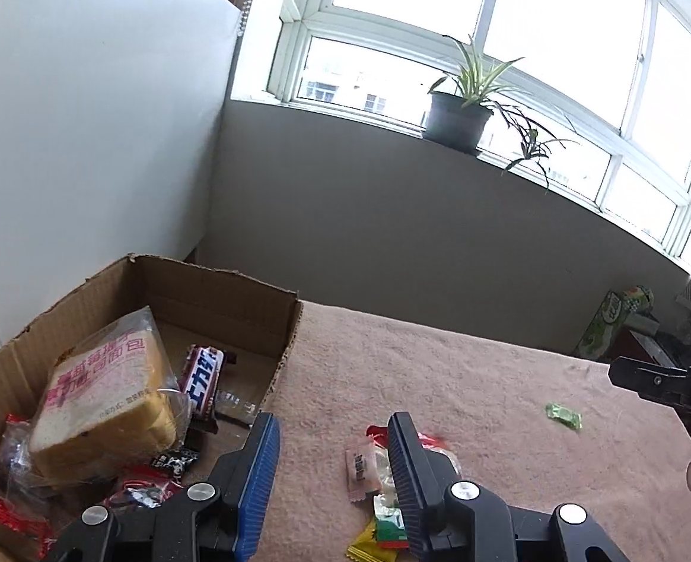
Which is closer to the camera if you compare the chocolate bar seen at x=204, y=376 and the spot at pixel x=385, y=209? the chocolate bar seen at x=204, y=376
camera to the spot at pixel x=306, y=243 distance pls 828mm
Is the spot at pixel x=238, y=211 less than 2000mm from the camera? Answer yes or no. yes
